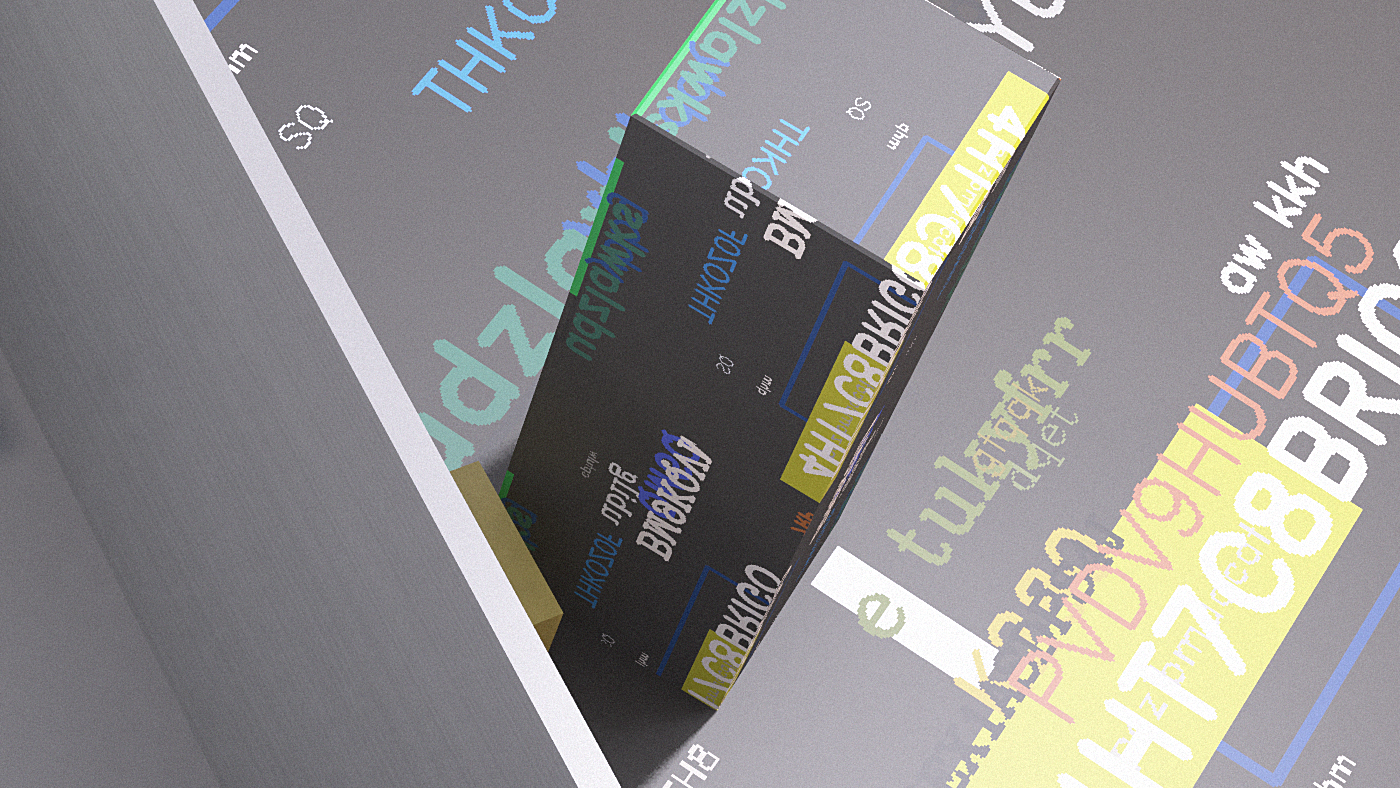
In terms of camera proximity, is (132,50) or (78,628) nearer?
(132,50)

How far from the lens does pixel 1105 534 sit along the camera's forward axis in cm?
107.3

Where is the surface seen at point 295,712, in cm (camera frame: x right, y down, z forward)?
(-9.3, 7.3, 90.0)

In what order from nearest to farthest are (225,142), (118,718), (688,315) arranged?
(225,142), (688,315), (118,718)

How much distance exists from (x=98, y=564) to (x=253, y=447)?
15.0 centimetres

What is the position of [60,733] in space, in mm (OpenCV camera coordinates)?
(-158, 84, 974)

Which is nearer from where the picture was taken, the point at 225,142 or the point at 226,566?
the point at 225,142

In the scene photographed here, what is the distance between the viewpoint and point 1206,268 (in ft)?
3.694

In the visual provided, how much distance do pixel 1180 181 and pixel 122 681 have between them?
1.148 feet

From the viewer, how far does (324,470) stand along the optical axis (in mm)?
827

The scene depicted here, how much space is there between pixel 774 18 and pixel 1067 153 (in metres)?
0.280

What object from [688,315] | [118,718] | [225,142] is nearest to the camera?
[225,142]

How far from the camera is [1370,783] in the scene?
41.36 inches

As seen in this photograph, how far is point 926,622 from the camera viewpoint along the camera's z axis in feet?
3.434

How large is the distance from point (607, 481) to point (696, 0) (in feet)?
0.720

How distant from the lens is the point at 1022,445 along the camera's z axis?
1.082 m

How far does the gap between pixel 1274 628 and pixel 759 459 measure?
20.9 cm

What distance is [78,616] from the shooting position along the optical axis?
0.992 metres

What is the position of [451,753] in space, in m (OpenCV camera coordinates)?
(-0.051, 0.074, 0.814)

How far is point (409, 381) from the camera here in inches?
41.36

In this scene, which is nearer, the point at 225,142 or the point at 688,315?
the point at 225,142

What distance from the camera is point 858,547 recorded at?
1054mm

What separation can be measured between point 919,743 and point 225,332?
0.258m
